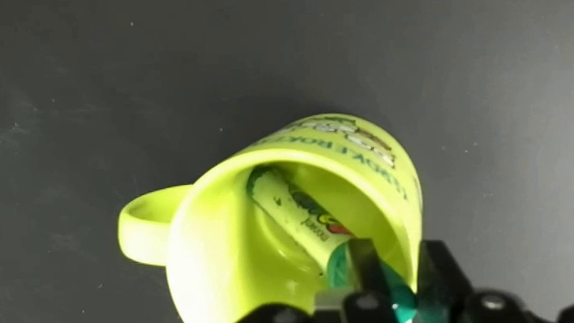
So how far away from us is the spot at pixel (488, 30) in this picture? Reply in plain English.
The depth is 25.0 cm.
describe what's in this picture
A yellow-green mug lies on its side on a dark surface with a tube that looks like a glue stick inside it, and black gripper fingers are at the bottom edge.
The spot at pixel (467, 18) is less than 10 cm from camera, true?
no
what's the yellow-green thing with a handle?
a mug
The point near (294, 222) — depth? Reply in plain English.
Maybe 21.5 cm.
